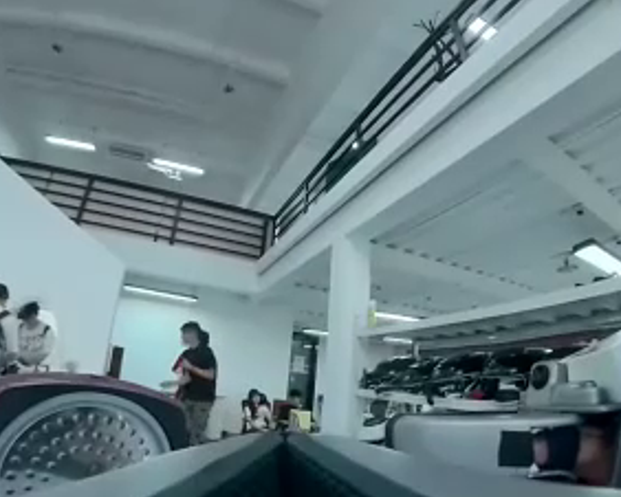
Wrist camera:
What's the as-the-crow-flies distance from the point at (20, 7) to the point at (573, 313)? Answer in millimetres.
7890 mm.

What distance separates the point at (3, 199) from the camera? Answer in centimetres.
235.0 cm.

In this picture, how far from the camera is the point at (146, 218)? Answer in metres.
4.602 m.

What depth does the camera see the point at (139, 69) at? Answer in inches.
209.1 in.

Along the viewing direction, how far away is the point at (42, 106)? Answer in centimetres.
570.3 cm.

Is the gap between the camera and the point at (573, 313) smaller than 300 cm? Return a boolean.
True

